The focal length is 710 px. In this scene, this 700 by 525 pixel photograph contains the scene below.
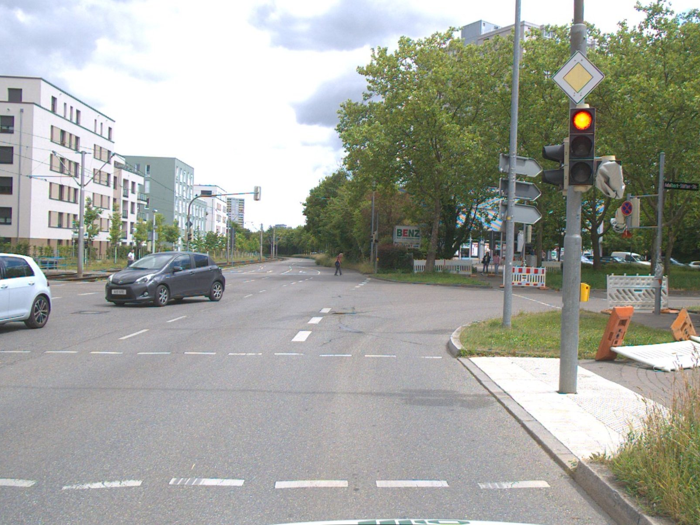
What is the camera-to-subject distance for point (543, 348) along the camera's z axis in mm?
11139

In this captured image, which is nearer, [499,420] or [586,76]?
[499,420]

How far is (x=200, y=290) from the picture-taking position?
21.6 metres

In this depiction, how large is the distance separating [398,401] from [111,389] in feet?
10.8

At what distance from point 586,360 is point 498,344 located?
1.48 meters

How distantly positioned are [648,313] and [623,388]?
12183 mm

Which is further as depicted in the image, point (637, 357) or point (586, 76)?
point (637, 357)

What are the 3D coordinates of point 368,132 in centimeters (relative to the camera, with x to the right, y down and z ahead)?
(109, -729, 4150)

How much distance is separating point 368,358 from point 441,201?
1770 inches

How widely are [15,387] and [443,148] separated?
116 feet

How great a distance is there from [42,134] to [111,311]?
61.4 meters

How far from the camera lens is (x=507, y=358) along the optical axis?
1061cm

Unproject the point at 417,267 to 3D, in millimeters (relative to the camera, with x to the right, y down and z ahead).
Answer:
(4753, 317, 49381)

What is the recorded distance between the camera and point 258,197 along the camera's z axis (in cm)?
5309

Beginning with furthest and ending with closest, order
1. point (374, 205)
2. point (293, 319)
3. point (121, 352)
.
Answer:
point (374, 205), point (293, 319), point (121, 352)

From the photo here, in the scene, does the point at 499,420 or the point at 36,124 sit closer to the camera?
the point at 499,420

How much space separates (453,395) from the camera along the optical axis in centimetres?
797

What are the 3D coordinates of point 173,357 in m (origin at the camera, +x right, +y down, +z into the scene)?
(-2.60, 1.34, 10.53)

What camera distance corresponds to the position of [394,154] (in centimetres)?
4400

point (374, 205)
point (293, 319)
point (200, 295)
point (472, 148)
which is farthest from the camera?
point (374, 205)

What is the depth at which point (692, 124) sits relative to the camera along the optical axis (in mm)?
30104

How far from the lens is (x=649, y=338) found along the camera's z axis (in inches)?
503

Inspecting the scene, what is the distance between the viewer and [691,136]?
3009cm
